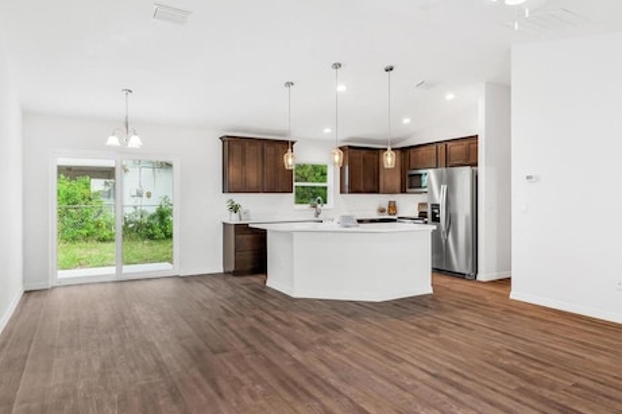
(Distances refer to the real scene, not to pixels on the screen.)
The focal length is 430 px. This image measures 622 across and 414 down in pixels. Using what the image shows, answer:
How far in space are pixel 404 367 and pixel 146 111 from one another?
17.2 feet

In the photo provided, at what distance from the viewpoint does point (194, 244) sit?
7.43 meters

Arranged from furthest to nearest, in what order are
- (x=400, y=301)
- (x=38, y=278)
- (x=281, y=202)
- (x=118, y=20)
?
(x=281, y=202) > (x=38, y=278) > (x=400, y=301) > (x=118, y=20)

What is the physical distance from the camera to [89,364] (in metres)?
3.46

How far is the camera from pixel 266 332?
410cm

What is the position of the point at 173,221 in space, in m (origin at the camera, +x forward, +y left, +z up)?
(7.28, 2.24, -0.24)

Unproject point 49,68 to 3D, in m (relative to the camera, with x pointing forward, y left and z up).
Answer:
(4.94, 2.86, 1.53)

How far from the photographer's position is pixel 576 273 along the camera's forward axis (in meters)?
4.45

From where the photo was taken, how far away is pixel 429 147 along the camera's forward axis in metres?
7.87

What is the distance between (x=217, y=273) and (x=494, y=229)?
459 cm

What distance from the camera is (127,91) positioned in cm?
567

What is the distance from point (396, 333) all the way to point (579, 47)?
3.54 m

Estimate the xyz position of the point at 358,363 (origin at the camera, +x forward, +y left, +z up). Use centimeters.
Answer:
(329, -37, -119)

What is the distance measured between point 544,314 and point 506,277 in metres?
2.18

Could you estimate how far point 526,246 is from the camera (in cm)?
494

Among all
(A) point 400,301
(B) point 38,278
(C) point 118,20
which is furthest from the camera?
(B) point 38,278

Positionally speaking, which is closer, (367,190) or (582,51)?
(582,51)

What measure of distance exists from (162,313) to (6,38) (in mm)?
3120

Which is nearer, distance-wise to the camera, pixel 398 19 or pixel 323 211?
pixel 398 19

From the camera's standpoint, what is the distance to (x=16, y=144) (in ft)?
18.4

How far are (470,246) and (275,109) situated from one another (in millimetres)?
3691

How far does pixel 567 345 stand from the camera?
3.49 m

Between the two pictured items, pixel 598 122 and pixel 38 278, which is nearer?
pixel 598 122
